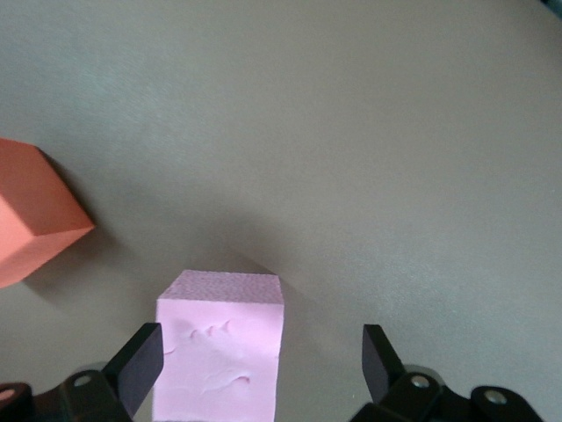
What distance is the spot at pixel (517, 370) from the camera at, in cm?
23.9 cm

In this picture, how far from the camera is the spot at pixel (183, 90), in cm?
21.0 cm

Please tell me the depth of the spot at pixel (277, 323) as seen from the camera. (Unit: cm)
16.3 cm

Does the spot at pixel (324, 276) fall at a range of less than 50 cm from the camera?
yes

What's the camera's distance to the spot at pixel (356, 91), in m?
0.217 m

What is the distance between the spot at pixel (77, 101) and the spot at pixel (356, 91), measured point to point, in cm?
17.3 cm

